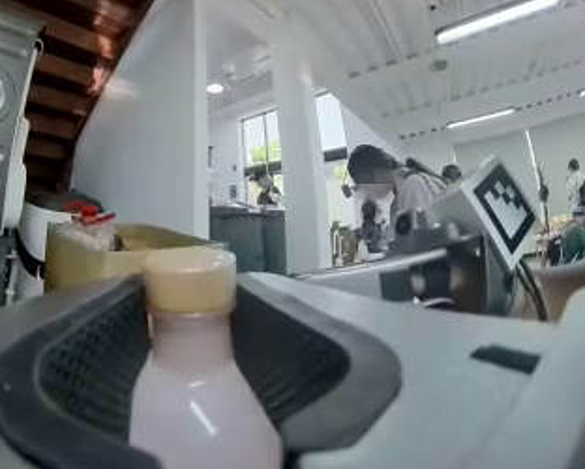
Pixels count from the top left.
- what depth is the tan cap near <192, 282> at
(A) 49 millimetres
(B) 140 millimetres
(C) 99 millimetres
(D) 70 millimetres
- (C)
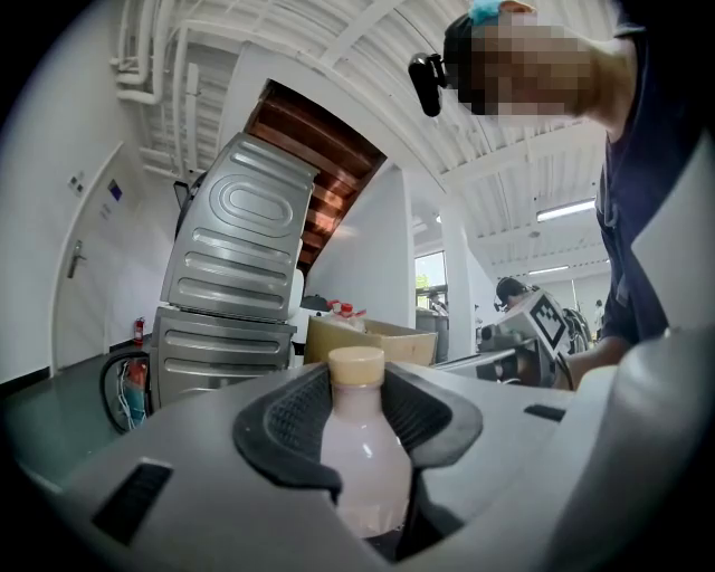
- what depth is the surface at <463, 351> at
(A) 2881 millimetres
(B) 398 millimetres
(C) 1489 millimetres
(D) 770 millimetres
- (C)
